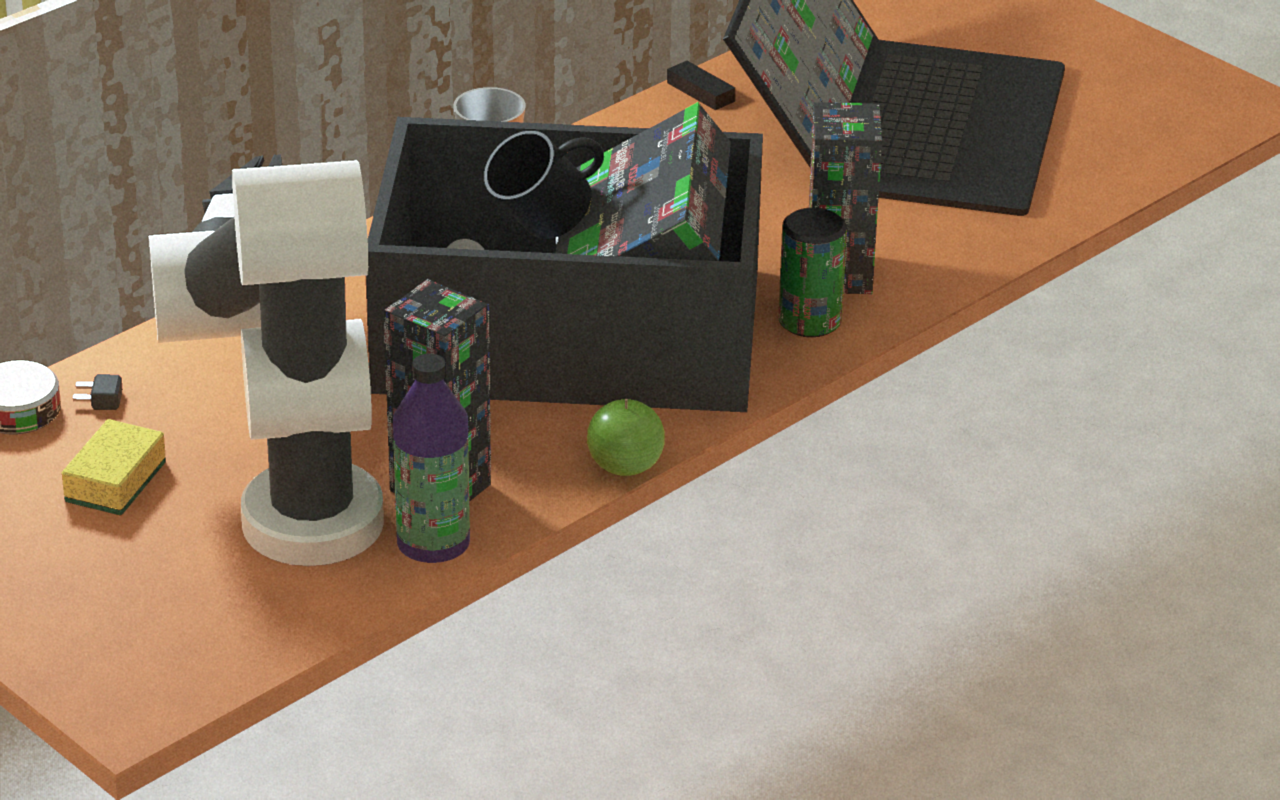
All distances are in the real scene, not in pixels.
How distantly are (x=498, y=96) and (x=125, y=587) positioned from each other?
2.748 feet

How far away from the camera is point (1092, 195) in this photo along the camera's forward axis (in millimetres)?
3857

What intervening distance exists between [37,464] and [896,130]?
1083 mm

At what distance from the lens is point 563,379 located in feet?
11.488

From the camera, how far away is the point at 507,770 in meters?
4.086

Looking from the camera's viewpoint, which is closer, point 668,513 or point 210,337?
point 210,337

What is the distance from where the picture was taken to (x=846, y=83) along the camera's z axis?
3988 mm

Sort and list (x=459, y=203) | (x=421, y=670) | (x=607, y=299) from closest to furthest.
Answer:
(x=607, y=299) → (x=459, y=203) → (x=421, y=670)

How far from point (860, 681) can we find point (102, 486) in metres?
1.207

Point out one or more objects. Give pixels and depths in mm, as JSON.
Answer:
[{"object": "bottle", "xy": [431, 467], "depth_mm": 3238}, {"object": "sponge", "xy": [114, 467], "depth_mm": 3358}]

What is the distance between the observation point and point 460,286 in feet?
11.306

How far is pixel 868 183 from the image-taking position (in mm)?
3610

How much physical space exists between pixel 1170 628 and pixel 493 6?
113.0 centimetres

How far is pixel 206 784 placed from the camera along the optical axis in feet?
13.317

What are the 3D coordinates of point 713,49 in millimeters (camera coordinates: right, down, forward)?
(97, -463, 4639)

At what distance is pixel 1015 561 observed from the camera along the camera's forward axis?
442.6cm

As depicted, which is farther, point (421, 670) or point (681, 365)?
point (421, 670)

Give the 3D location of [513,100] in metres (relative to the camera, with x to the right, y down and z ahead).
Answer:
(-0.138, -0.328, 3.839)
